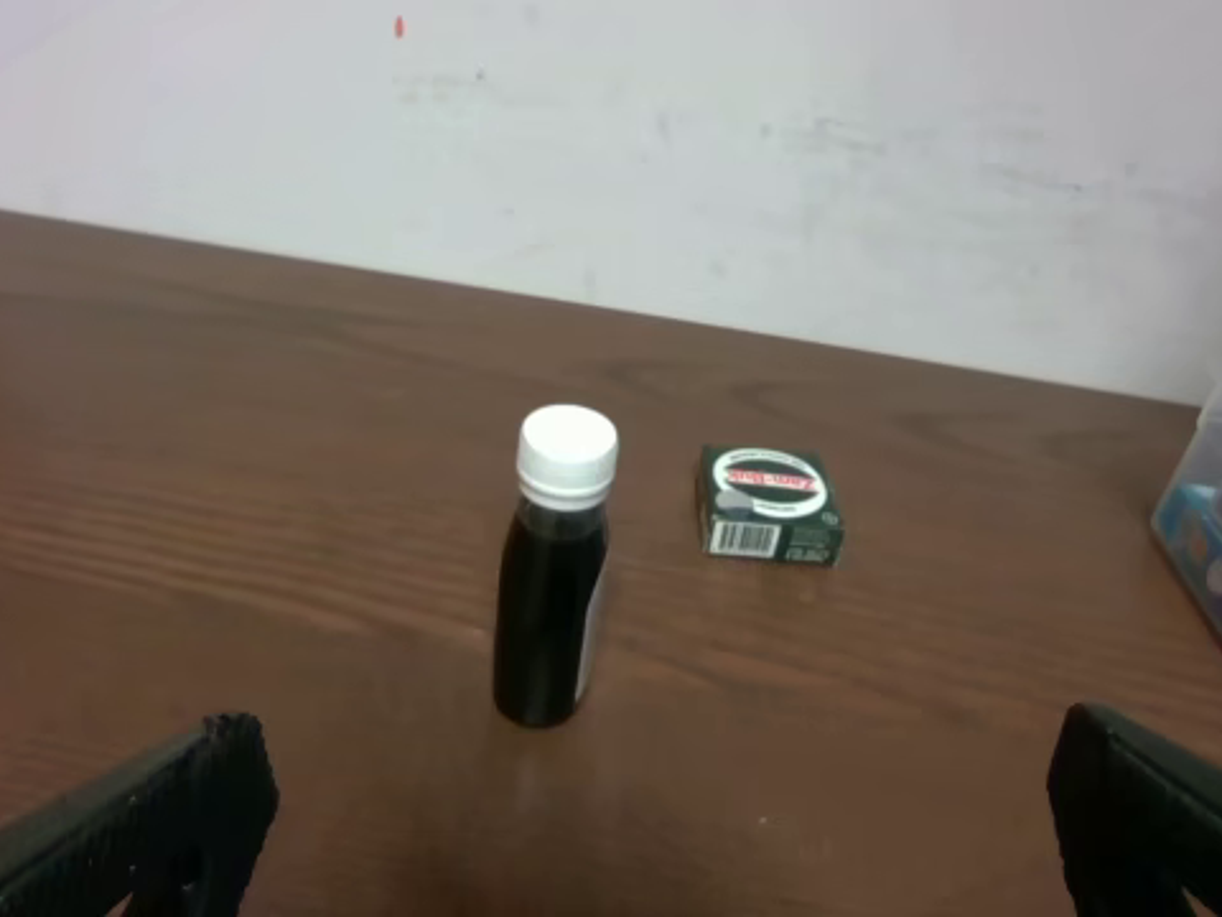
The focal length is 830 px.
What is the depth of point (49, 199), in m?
0.612
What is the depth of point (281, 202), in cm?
59.9
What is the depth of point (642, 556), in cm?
38.2
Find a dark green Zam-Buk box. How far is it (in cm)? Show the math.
Location: (770, 510)
Edge pixels: (699, 499), (838, 510)
Size in pixels = sqrt((838 - 699)^2 + (510 - 499)^2) = 139 px
True size: about 6.6 cm
Depth = focal length * true size / size in pixels = 830 * 6.6 / 139 = 39.4 cm
